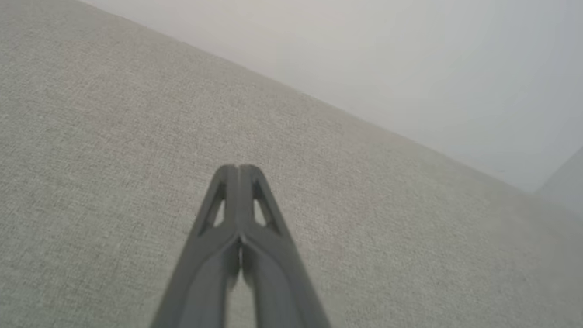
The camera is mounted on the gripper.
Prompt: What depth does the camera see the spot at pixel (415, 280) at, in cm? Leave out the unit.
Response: 30.0

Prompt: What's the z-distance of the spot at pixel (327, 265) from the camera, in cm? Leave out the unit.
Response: 27.0

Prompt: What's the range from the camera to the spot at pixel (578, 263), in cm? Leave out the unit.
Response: 43.5

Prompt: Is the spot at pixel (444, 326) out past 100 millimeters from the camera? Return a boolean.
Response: True

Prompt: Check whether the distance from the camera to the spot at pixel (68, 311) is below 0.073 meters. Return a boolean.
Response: False

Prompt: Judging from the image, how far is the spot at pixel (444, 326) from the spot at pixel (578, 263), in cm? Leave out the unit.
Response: 24.6

